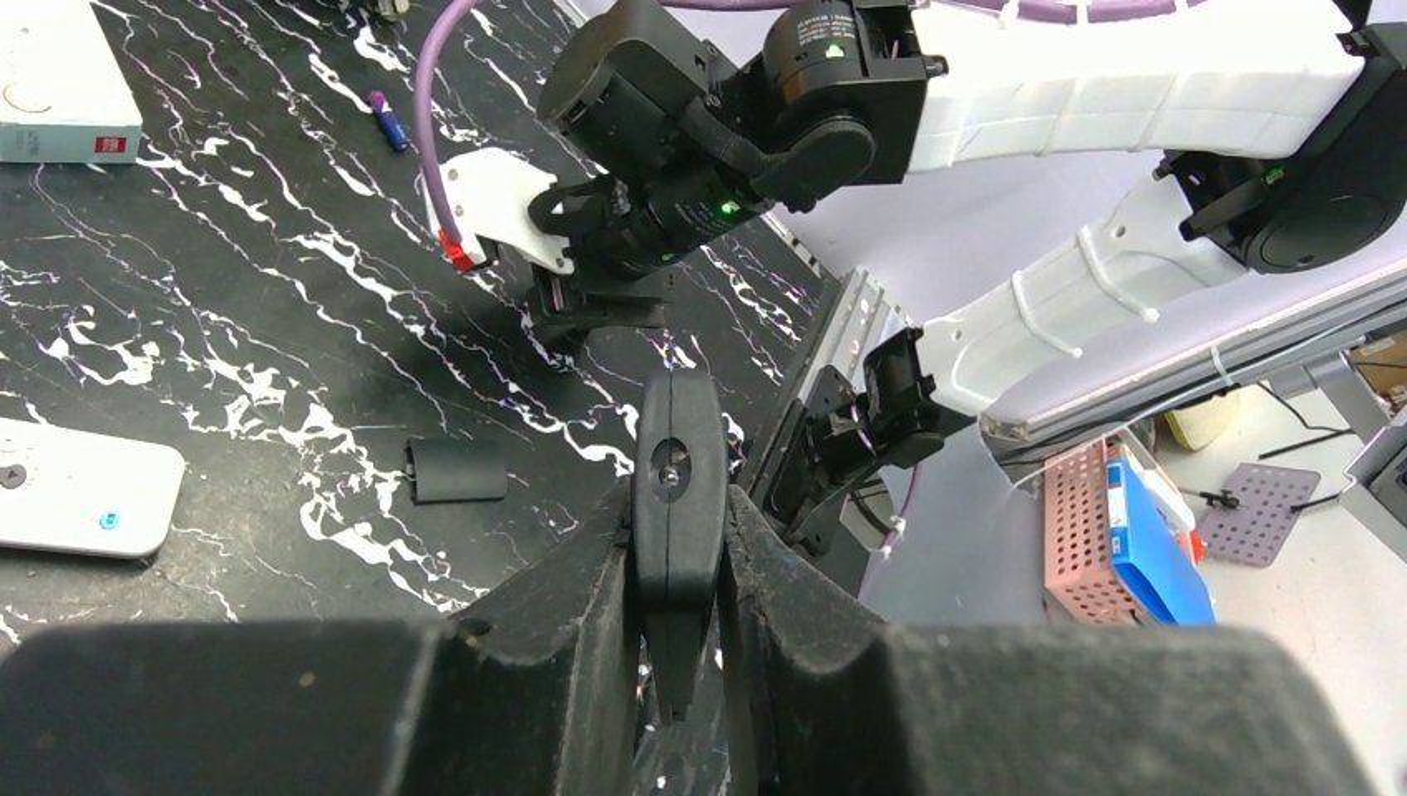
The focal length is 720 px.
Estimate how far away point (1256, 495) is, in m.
2.565
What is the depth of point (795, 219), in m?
0.815
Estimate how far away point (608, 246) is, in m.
0.399
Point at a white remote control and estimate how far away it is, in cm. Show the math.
Position in the image: (90, 485)
Endpoints: (82, 552), (93, 435)
Apparent span = √((93 - 82)² + (552 - 435)²) = 118 px
Actual span ≈ 5.0 cm
Depth = focal length × actual span / apparent span = 720 × 5.0 / 118 = 30.5 cm
